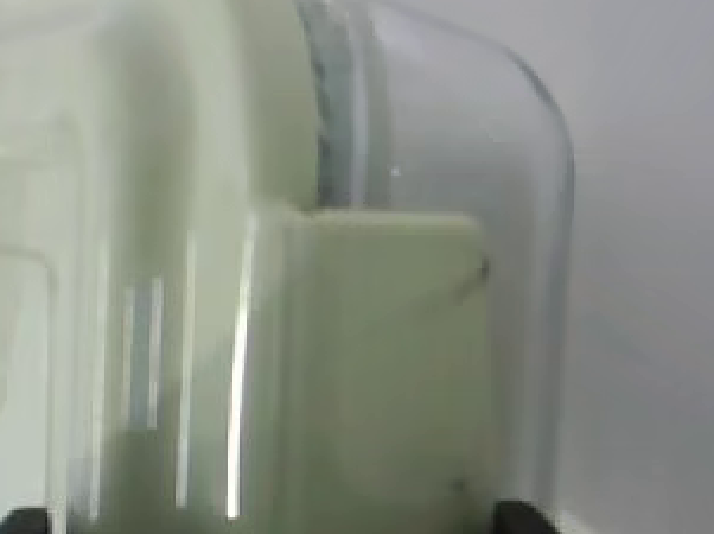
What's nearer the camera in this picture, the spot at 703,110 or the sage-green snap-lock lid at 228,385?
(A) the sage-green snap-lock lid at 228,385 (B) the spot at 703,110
(A) the sage-green snap-lock lid at 228,385
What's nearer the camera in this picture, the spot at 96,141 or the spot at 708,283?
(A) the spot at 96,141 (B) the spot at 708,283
(A) the spot at 96,141
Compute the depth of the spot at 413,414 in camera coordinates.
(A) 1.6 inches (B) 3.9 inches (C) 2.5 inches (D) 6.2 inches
(B) 3.9 inches
